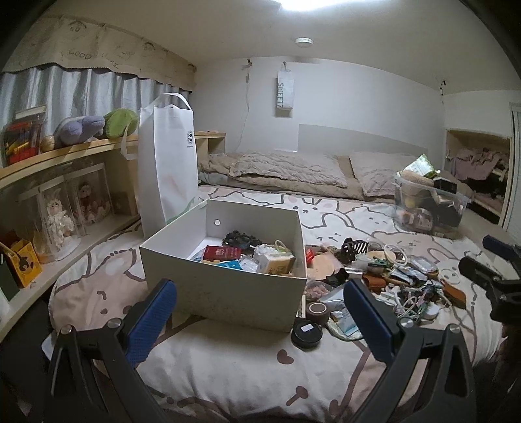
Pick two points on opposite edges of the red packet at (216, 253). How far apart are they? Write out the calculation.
Real size: about 9.0 cm
Edge pixels: (203, 253), (240, 254)
Size in pixels = sqrt((240 - 203)^2 + (254 - 253)^2) = 37 px
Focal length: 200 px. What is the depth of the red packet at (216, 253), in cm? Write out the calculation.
Distance = focal length * real size / size in pixels = 200 * 9.0 / 37 = 48.6 cm
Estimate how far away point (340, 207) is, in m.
0.871
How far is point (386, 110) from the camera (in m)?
1.137
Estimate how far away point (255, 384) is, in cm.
20.1
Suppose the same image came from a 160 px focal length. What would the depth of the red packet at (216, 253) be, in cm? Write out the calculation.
Distance = focal length * real size / size in pixels = 160 * 9.0 / 37 = 38.9 cm
